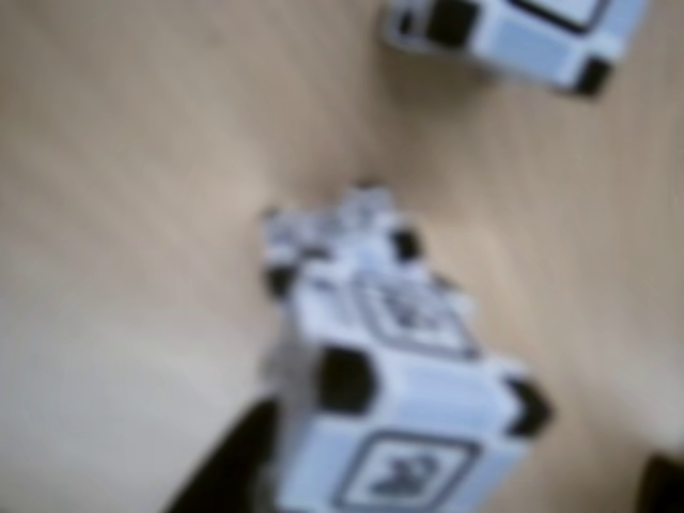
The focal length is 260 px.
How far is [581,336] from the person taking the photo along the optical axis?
0.151 m

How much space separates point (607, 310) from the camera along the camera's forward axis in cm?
14.4

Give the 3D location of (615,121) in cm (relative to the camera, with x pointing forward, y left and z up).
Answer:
(11.2, -12.3, 5.9)

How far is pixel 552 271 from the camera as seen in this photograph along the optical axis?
0.139 m

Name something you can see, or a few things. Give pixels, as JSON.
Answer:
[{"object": "top cube", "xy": [405, 426]}]

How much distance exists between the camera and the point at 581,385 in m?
0.164

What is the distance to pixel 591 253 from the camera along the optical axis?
134 millimetres

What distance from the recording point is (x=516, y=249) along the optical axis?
136 mm

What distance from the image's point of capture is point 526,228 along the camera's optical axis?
0.434 feet

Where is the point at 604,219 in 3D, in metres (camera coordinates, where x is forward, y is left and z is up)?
(0.128, -0.133, 0.018)

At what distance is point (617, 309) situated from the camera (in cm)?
14.4
